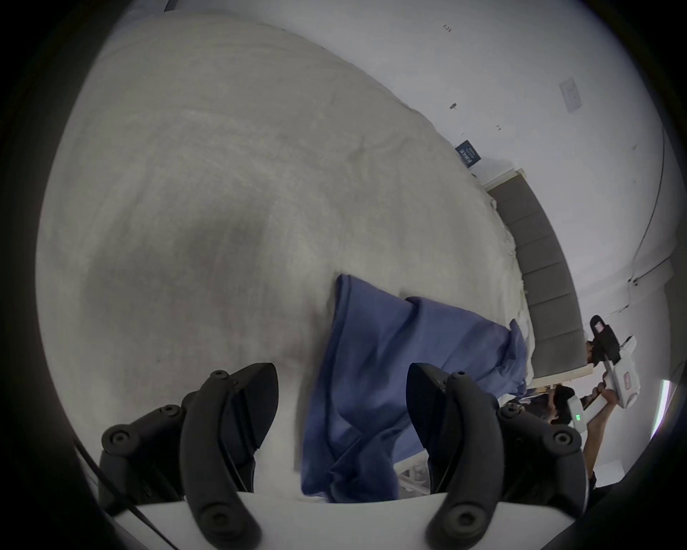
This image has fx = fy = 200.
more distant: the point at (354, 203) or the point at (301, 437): the point at (354, 203)
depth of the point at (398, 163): 28 centimetres
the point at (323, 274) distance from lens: 14 centimetres
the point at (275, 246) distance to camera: 12 centimetres
